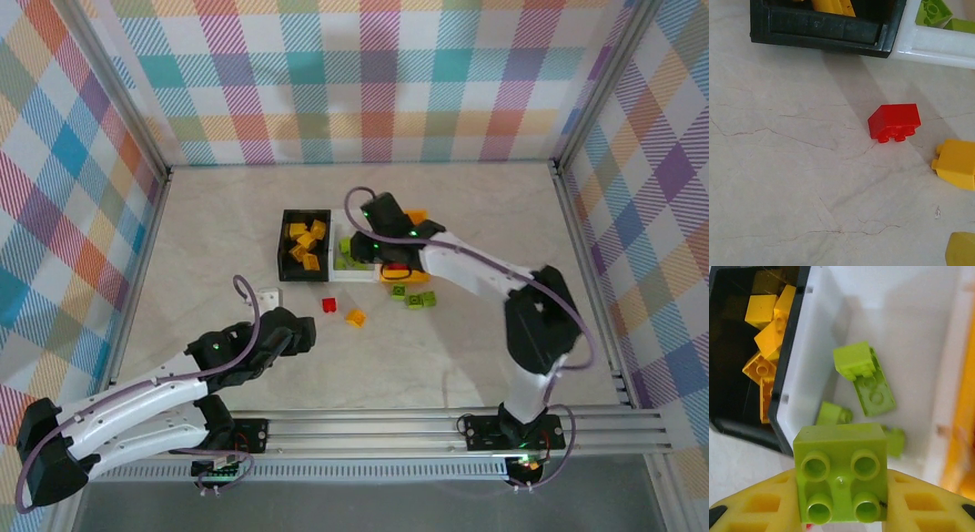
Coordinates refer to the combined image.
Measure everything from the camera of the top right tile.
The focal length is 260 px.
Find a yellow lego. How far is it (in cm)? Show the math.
Position in the image: (960, 162)
Opposite edges: (952, 183), (961, 140)
Span in the image = √((961 - 952)² + (183 - 140)²) = 44 px
Physical span ≈ 3.8 cm
Distance from the camera = focal length · physical span / span in the image = 260 · 3.8 / 44 = 22.5 cm
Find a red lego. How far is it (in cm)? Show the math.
Position in the image: (894, 122)
Opposite edges: (868, 125), (920, 120)
Span in the image = √((920 - 868)² + (125 - 120)²) = 52 px
Physical span ≈ 4.3 cm
Distance from the camera = focal length · physical span / span in the image = 260 · 4.3 / 52 = 21.5 cm
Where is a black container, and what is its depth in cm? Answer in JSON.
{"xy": [818, 26], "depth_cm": 21.0}
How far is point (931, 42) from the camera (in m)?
0.223
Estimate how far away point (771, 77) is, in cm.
23.2
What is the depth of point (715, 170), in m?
0.202
